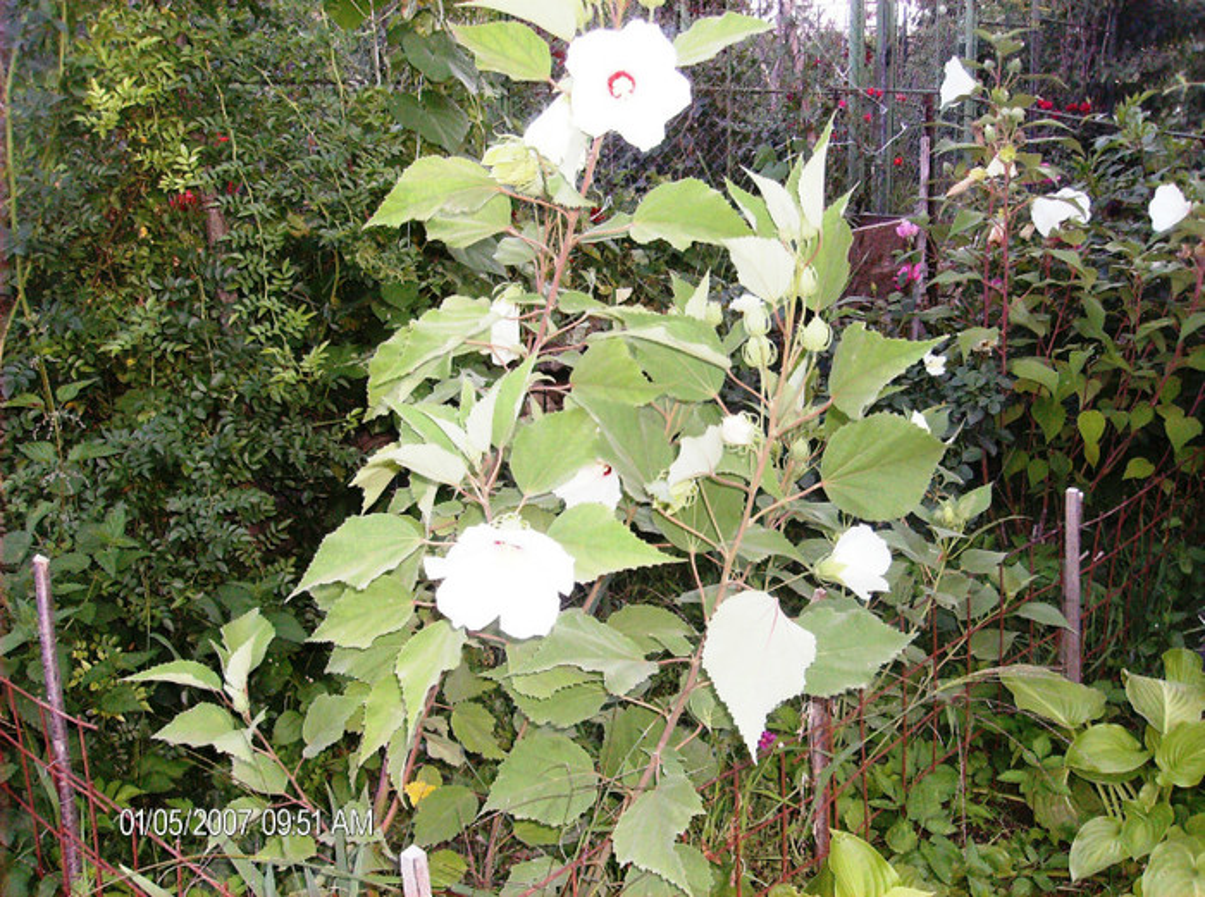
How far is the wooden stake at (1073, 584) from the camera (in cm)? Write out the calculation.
Opposite edges: (1072, 487), (1071, 680)
Actual size ~ 32.7 cm
Apparent size = sqrt((1072 - 1071)**2 + (680 - 487)**2) = 193 px
Focal length ~ 1020 px
Distance from the camera = focal length * actual size / apparent size = 1020 * 32.7 / 193 = 172.8 cm
